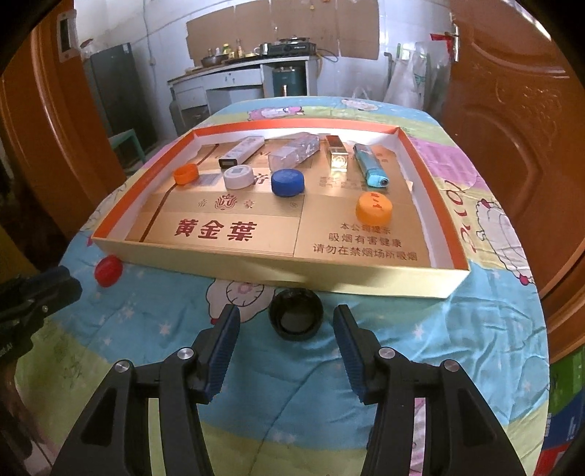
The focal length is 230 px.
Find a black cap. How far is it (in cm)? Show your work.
Location: (296, 318)
Edge pixels: (268, 314), (323, 314)
Size in pixels = 323 − 268 = 55 px
True size ≈ 3.1 cm
Distance from the camera = focal length × true size ÷ size in pixels = 230 × 3.1 ÷ 55 = 13.0 cm
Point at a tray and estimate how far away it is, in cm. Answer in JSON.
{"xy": [329, 282], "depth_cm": 12.8}
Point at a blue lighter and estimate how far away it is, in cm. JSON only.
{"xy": [371, 170], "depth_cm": 19.5}
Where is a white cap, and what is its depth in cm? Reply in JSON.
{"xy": [238, 177], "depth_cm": 19.7}
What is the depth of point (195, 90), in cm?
137.9
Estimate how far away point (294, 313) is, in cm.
12.6
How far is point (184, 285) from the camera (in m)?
0.150
